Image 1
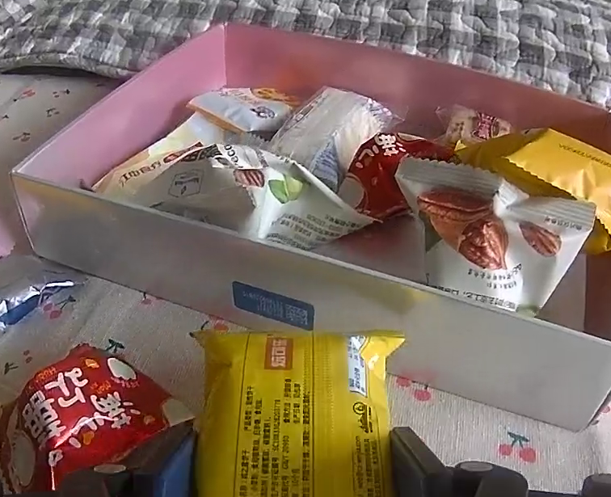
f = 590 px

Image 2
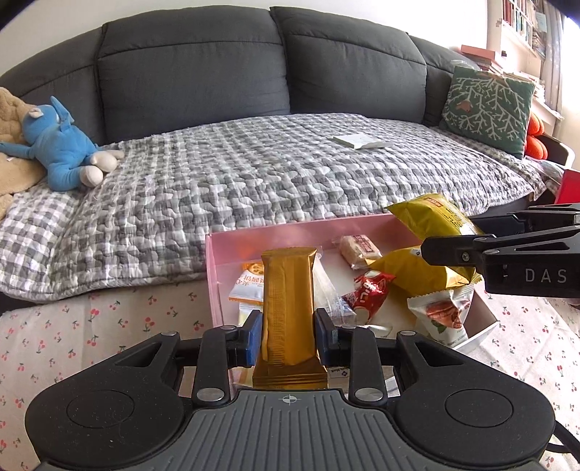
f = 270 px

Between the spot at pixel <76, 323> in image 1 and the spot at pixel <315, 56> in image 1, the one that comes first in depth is the spot at pixel <76, 323> in image 1.
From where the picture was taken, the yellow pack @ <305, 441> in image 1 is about 12.8 cm away.
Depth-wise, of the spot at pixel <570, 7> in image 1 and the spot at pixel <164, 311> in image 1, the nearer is the spot at pixel <164, 311> in image 1.
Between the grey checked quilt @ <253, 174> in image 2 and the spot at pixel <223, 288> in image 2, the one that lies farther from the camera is the grey checked quilt @ <253, 174> in image 2.
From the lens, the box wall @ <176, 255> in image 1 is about 22.3 cm away.
